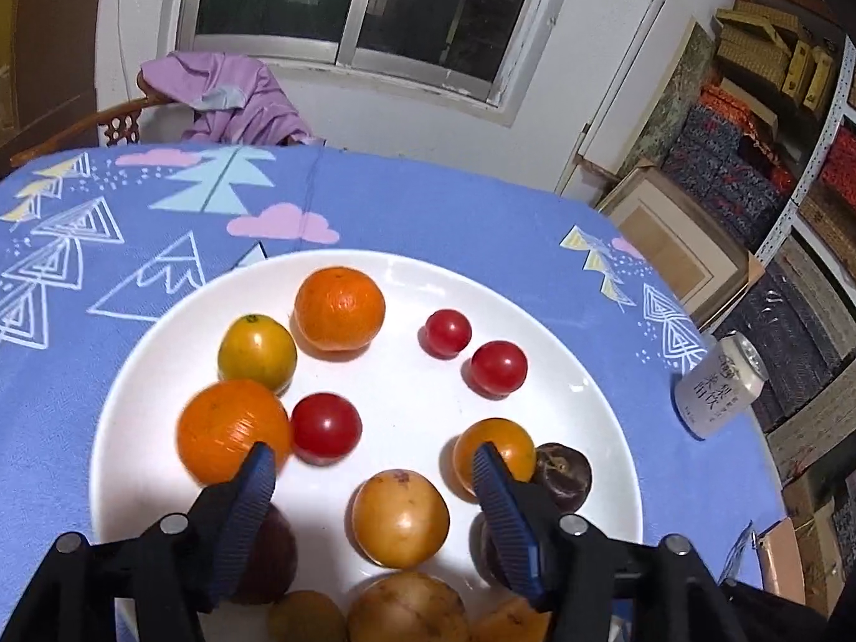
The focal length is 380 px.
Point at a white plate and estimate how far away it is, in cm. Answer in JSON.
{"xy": [415, 403], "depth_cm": 20.4}
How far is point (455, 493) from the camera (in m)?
0.17
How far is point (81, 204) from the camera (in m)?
0.25
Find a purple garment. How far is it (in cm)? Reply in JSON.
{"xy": [235, 93], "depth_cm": 68.4}
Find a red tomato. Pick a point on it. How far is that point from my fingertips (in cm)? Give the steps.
Where the fingertips would meet: at (372, 454), depth ≈ 13.1 cm
Red tomato: at (324, 422), depth ≈ 14.9 cm
Forward = object depth − fingertip depth = 14.9 − 13.1 = 1.8 cm
Right of the fingertips ≈ -1.9 cm
Down from the fingertips ≈ -0.8 cm
Distance = √(forward² + right² + down²) = √(1.8² + (-1.9)² + (-0.8)²) = 2.7 cm
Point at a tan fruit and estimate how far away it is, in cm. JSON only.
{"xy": [408, 628], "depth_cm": 9.8}
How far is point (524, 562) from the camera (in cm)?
6.9
